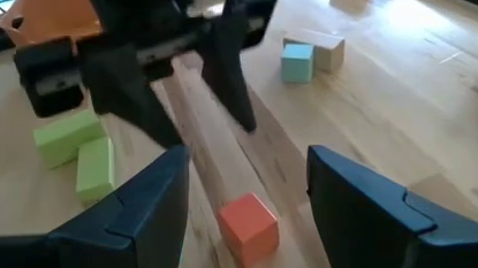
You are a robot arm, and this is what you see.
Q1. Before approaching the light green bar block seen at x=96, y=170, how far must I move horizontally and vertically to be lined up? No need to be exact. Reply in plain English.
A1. 113 millimeters to the left and 115 millimeters down, then it's aligned.

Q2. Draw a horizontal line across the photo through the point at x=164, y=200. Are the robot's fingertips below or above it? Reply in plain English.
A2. In the photo, the robot's fingertips are above the point at x=164, y=200.

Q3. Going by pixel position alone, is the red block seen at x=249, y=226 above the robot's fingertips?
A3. No.

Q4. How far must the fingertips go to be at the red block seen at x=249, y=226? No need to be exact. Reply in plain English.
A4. My estimate: 143 millimeters.

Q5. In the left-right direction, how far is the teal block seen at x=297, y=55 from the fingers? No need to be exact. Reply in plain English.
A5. It's 72 millimeters to the right.

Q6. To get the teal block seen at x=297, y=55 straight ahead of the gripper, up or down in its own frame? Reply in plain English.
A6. To aim directly at the teal block seen at x=297, y=55, the end effector must shift, in its own frame, down.

